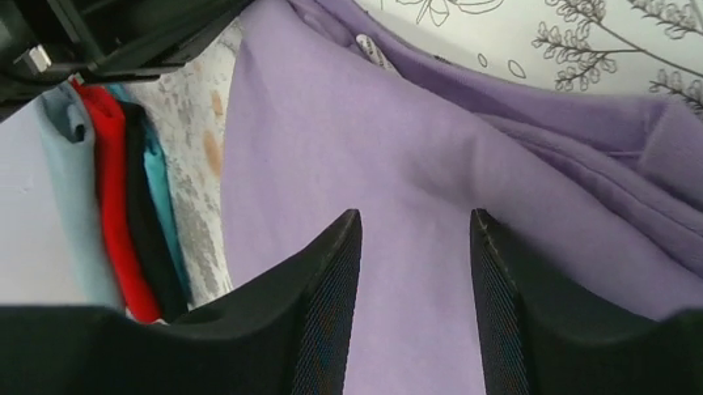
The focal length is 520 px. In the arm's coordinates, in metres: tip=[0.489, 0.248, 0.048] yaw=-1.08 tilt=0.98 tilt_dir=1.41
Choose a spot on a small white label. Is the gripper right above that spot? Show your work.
Small white label: pixel (371, 49)
Going straight down, the gripper lands at: (467, 198)
Offset right in the picture ≈ -0.062 m
Offset up in the picture ≈ 0.039 m
Picture right, in the arm's axes = (cos(yaw), sin(yaw)) = (cos(-1.08), sin(-1.08)) = (0.471, -0.882)
Picture up, in the arm's axes = (-sin(yaw), cos(yaw)) = (0.882, 0.471)
Move = offset right × picture right + offset up × picture up = -0.062 × (0.471, -0.882) + 0.039 × (0.882, 0.471) = (0.005, 0.073) m
Target = tip + move = (0.489, 0.248) + (0.005, 0.073) = (0.494, 0.321) m
Length of the move = √(0.005² + 0.073²) = 0.073 m
Lined up (within 0.02 m)? 0.073 ≥ 0.02, so no
